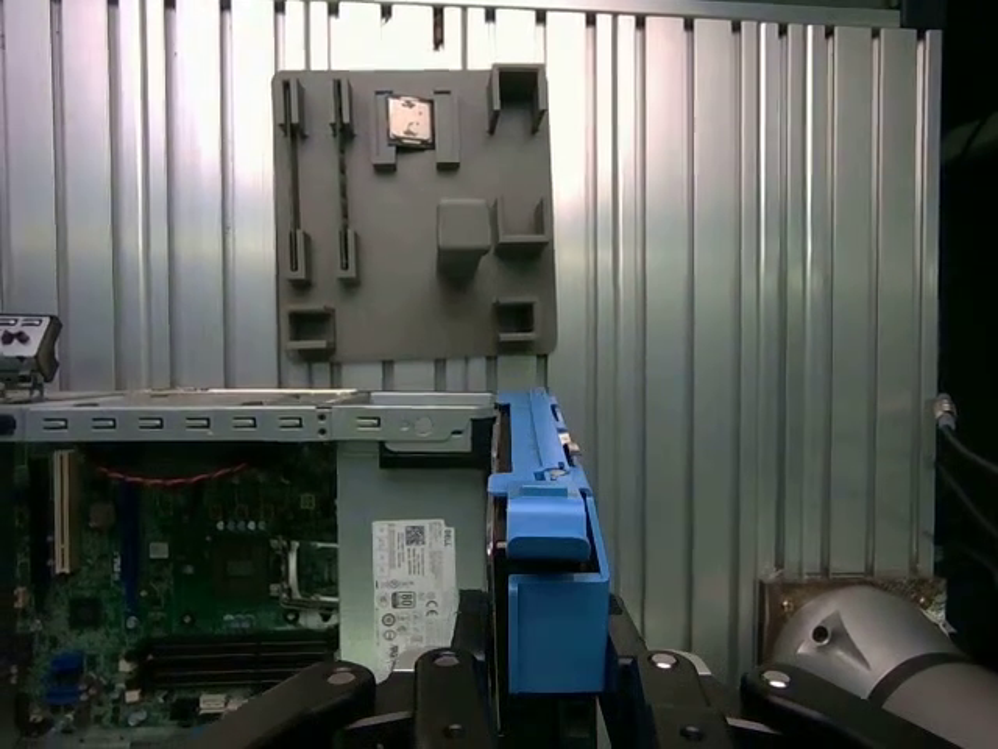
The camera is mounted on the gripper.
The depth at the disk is 4.8 inches.
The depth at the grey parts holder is 18.1 inches.
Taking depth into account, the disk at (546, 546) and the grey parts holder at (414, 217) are 14.9 inches apart.
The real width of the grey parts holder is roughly 7.9 inches.
